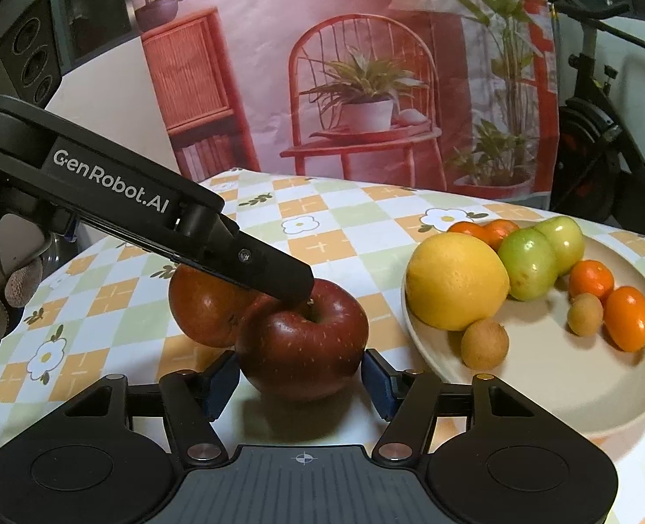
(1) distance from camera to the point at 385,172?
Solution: 0.898 m.
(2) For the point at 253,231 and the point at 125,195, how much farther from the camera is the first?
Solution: 0.286 m.
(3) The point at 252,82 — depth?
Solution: 0.715 m.
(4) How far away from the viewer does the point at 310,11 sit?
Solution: 0.637 m.
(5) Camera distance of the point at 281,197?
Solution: 0.433 m.
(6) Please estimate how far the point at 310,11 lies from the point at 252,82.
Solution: 0.244 m.
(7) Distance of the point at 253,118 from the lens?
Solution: 0.764 m.
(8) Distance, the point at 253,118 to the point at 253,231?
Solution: 0.535 m.
